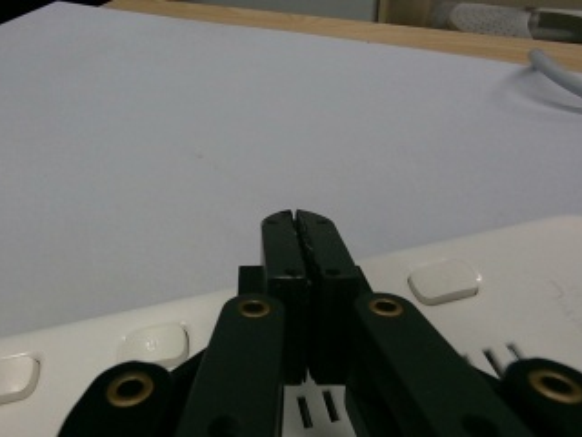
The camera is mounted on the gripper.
Input: In this picture, how far from the camera is point column 439, row 102?
Output: 24 centimetres
Input: From this vantage point, how far off is point column 362, row 26?
Output: 39 centimetres
Input: Tell me the distance between the camera and point column 301, row 359.
Output: 8 centimetres
Input: Please report the distance between the lens and point column 277, row 310.
Output: 7 centimetres
Input: Camera-to-point column 24, row 157 range?
Output: 23 centimetres
